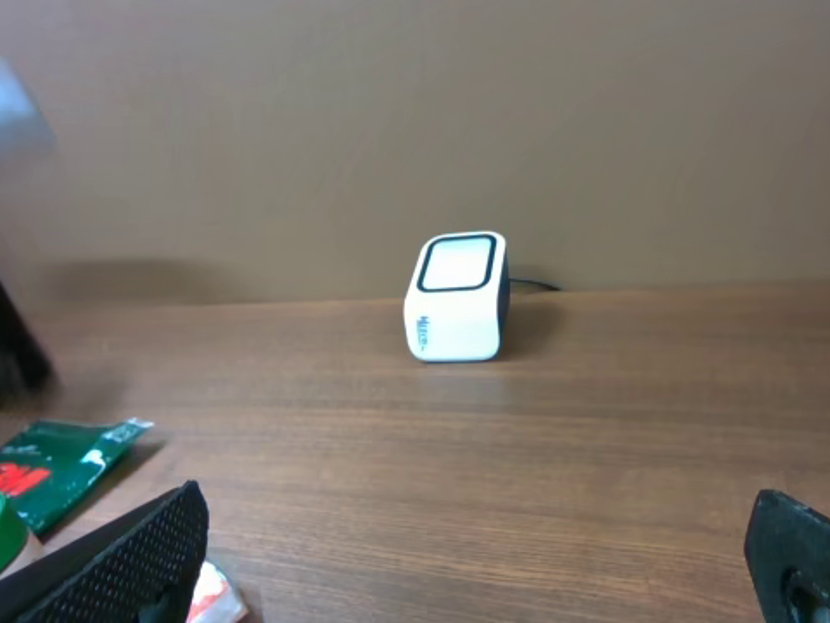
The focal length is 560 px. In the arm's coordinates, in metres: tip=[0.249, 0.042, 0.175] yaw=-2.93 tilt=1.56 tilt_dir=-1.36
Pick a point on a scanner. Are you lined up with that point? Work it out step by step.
Scanner: at (457, 321)
Where the gripper would land if it went straight down: below the image
Gap right in the image ≈ -0.042 m
Gap up in the image ≈ 0.389 m
Image right, in the arm's axes = (cos(yaw), sin(yaw)) = (cos(-2.93), sin(-2.93)) = (-0.978, -0.210)
Image up, in the arm's axes = (-sin(yaw), cos(yaw)) = (0.210, -0.978)
Move = gap right × image right + gap up × image up = -0.042 × (-0.978, -0.210) + 0.389 × (0.210, -0.978) = (0.123, -0.372) m
Goal = tip + move = (0.249, 0.042) + (0.123, -0.372) = (0.372, -0.330) m
Length of the move = √(0.123² + (-0.372)²) = 0.392 m
Lined up (within 0.02 m)? 0.392 ≥ 0.02, so no
